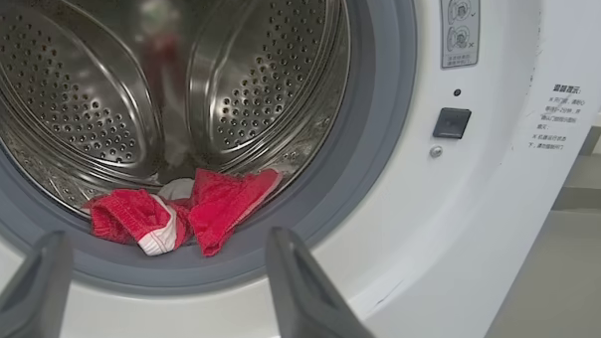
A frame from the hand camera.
[INFO] range to the spot at pixel x=386, y=139 (centimeters): 36.8
[INFO] range to the spot at pixel x=543, y=162 (centimeters): 39.2
[INFO] range to the spot at pixel x=206, y=209 (centimeters): 42.8
[INFO] range to the spot at pixel x=594, y=50 (centimeters): 35.8
